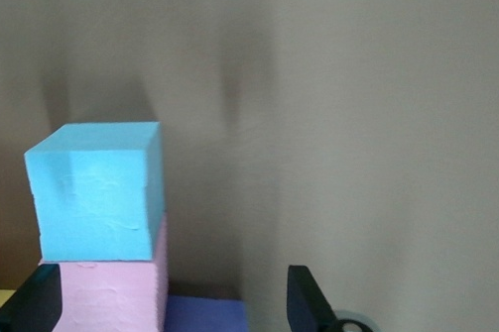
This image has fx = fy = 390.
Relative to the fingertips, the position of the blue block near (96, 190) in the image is higher.
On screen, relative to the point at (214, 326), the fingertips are higher.
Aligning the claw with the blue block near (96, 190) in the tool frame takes 4.0 cm to the left and 3.6 cm up.
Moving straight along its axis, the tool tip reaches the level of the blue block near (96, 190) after 2.7 cm.
